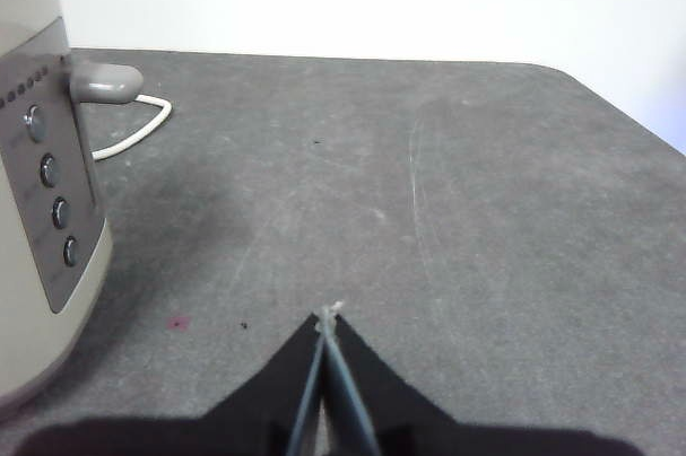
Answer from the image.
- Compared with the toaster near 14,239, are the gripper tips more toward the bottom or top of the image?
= bottom
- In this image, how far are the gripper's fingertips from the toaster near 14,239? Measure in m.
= 0.134
